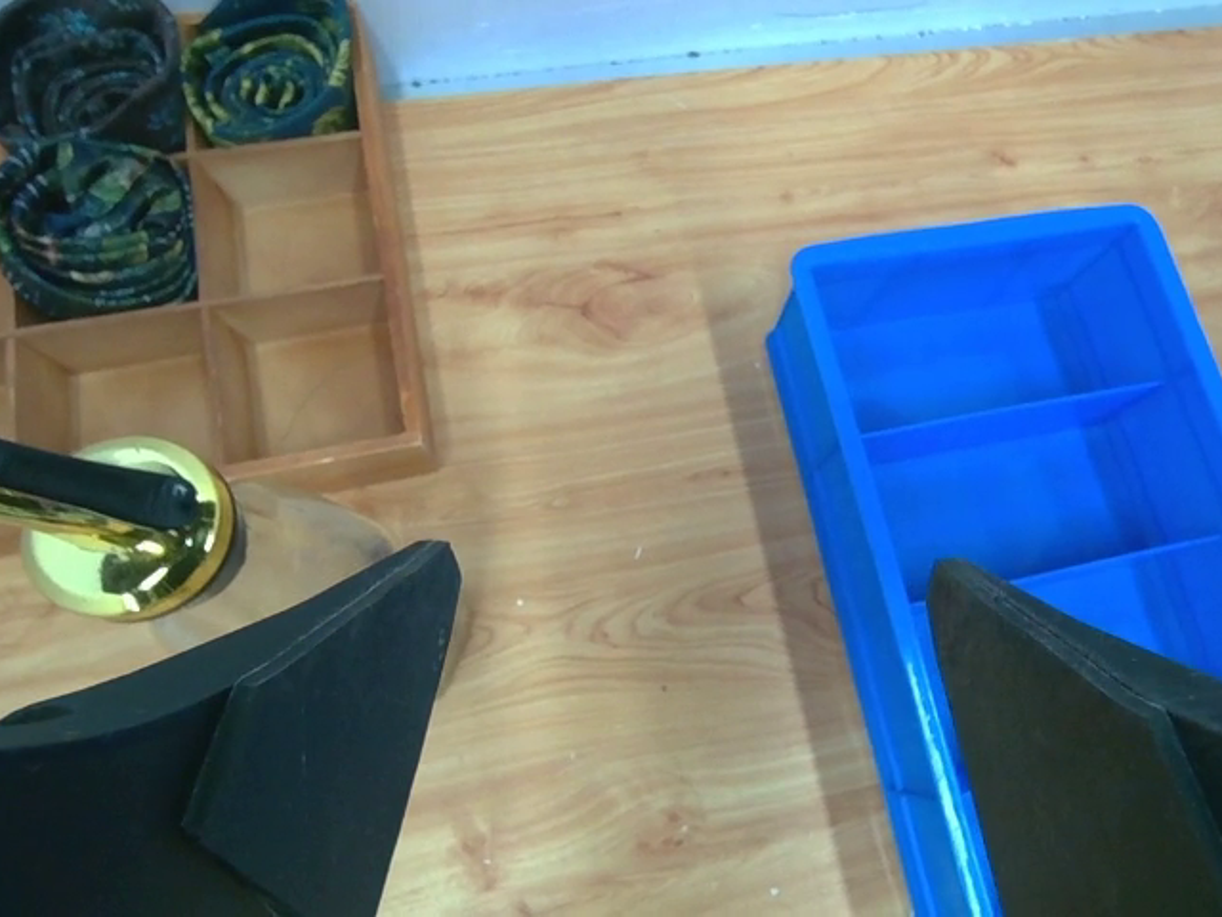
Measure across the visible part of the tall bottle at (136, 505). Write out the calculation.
Physical size ≈ 3.4 cm
Edges: (96, 615), (161, 440)
Size in the image = sqrt((161 - 96)^2 + (615 - 440)^2) = 187 px
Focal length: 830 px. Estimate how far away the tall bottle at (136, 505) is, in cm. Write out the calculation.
Distance from the camera = focal length * physical size / size in the image = 830 * 3.4 / 187 = 15.1 cm
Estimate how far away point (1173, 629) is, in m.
0.437
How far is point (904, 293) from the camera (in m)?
0.441
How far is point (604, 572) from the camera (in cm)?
42.1
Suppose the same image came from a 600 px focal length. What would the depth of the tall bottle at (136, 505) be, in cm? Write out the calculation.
Distance from the camera = focal length * physical size / size in the image = 600 * 3.4 / 187 = 10.9 cm
